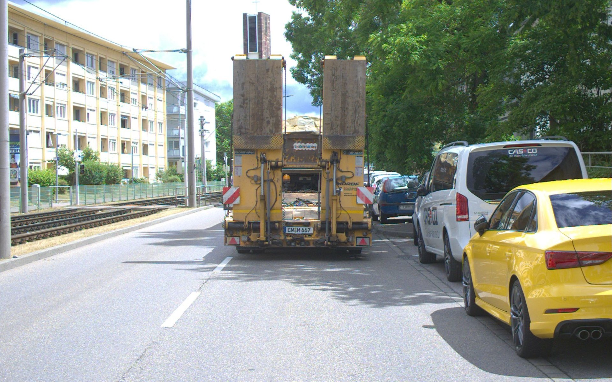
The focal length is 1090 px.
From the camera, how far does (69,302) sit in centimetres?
1262

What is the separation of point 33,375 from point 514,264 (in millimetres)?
4016

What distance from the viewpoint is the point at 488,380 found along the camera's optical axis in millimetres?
8049

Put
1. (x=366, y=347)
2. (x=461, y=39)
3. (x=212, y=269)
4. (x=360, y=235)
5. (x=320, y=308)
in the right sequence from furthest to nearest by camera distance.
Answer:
(x=461, y=39) → (x=360, y=235) → (x=212, y=269) → (x=320, y=308) → (x=366, y=347)

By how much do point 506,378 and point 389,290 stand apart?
6.18 meters

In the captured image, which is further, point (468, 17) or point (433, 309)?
point (468, 17)

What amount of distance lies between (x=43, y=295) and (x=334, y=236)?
6.19 meters

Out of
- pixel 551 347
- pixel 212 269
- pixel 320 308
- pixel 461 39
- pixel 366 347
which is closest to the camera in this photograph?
pixel 551 347

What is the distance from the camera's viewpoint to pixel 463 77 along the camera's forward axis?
27.9 metres

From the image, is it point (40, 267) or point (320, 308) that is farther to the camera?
point (40, 267)

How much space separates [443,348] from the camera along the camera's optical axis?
9.49m

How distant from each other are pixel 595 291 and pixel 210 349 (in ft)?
10.8

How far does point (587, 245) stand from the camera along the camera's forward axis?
26.4ft

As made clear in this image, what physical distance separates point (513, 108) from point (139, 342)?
1783 cm

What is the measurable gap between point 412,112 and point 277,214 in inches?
321

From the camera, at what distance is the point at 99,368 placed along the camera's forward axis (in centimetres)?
856

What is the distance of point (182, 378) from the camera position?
26.4 ft

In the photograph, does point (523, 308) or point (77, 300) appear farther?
point (77, 300)

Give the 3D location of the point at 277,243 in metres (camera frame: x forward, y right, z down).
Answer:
(18.18, -0.44, 0.93)

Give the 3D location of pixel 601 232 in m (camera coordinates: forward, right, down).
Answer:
(8.30, 2.26, 0.34)

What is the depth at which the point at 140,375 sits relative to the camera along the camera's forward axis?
8173 millimetres

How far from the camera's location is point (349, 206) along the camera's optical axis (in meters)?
18.2

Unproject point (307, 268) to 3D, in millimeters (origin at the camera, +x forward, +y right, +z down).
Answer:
(17392, 52, 1292)
